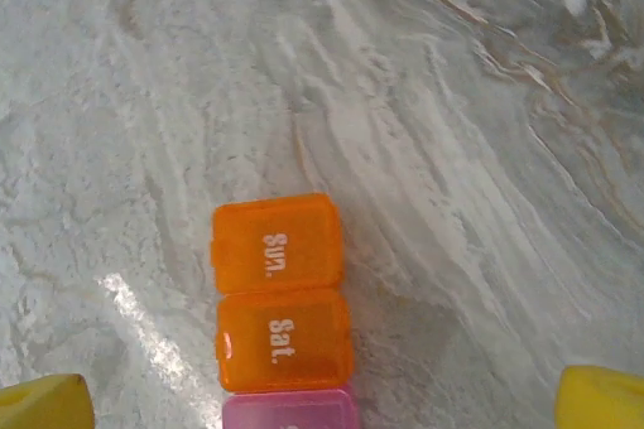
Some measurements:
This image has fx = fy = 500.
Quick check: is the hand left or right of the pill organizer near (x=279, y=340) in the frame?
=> Right.
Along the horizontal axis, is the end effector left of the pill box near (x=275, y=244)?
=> Nope.
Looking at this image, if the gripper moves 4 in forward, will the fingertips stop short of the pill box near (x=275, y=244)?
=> Nope.
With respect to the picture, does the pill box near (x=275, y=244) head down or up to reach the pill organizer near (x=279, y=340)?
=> Down.
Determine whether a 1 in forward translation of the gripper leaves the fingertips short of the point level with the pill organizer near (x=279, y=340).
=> Yep.
